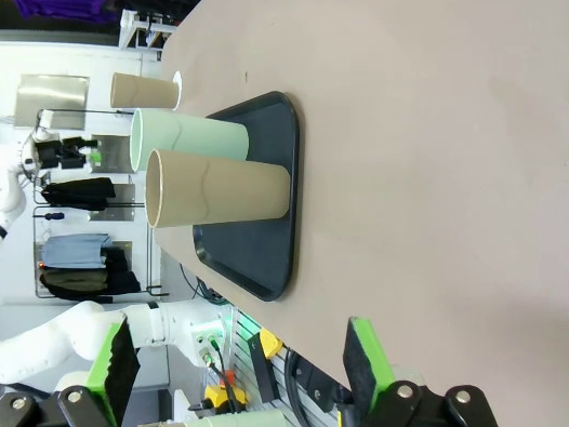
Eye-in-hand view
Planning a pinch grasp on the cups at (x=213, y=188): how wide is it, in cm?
It measures about 7.1 centimeters.

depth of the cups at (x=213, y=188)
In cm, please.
Depth: 40.4 centimeters.

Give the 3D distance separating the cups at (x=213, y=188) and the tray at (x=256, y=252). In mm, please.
Somewhere around 156 millimeters.

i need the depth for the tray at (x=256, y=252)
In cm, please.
About 53.0 centimeters.

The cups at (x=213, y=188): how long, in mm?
Estimated 168 millimeters.

